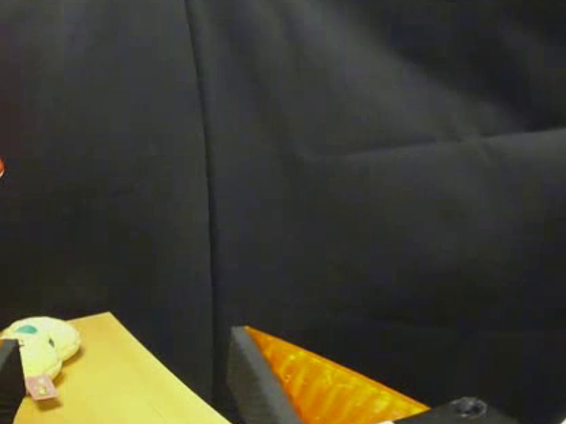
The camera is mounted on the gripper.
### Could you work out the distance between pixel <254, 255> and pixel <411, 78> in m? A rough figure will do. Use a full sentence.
A straight line from pixel <254, 255> to pixel <411, 78> would be 0.57 meters long.

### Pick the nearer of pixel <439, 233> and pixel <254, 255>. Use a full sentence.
The nearer to the camera, of pixel <439, 233> and pixel <254, 255>, is pixel <439, 233>.

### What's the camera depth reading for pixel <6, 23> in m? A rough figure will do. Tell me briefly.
Pixel <6, 23> appears at a camera distance of 0.78 meters.

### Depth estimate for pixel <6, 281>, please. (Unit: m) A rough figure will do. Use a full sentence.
In this image, the depth of pixel <6, 281> is roughly 0.88 meters.

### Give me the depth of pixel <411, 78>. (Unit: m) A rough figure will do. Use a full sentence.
The distance from the camera to pixel <411, 78> comes out to 0.73 meters.

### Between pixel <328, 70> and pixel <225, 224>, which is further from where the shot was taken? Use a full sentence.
As for pixel <225, 224> and pixel <328, 70>, the farther away is pixel <225, 224>.

